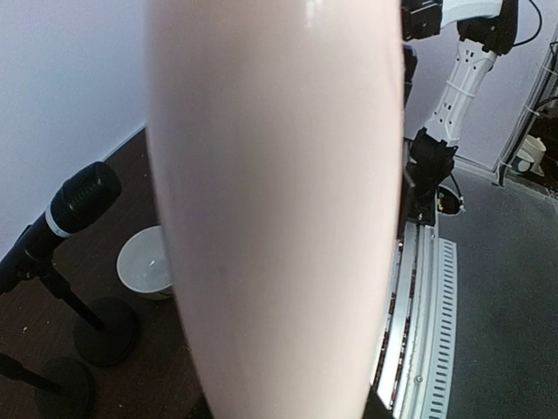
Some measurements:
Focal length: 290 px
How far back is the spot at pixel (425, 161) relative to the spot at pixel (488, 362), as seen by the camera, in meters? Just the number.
0.163

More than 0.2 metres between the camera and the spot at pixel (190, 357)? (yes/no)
yes

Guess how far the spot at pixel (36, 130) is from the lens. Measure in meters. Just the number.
0.453

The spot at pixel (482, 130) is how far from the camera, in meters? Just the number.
0.630

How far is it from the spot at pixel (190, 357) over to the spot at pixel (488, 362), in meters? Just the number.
0.446

